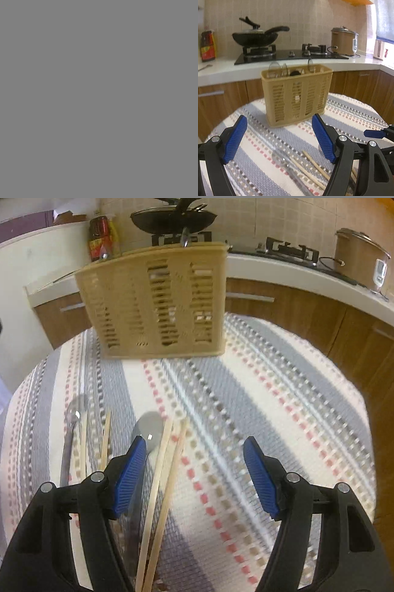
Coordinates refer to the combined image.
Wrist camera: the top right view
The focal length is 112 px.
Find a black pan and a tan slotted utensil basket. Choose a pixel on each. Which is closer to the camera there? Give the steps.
Black pan: at (256, 37), depth: about 56.8 cm
Tan slotted utensil basket: at (296, 94), depth: about 26.2 cm
Comparison: 26.2 < 56.8
Closer to the camera: tan slotted utensil basket
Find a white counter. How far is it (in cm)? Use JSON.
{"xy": [216, 75], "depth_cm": 41.1}
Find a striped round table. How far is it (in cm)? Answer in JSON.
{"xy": [352, 113], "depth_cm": 31.8}
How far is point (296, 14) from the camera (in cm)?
90.2
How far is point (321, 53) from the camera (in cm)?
73.7
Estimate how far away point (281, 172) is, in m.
0.179
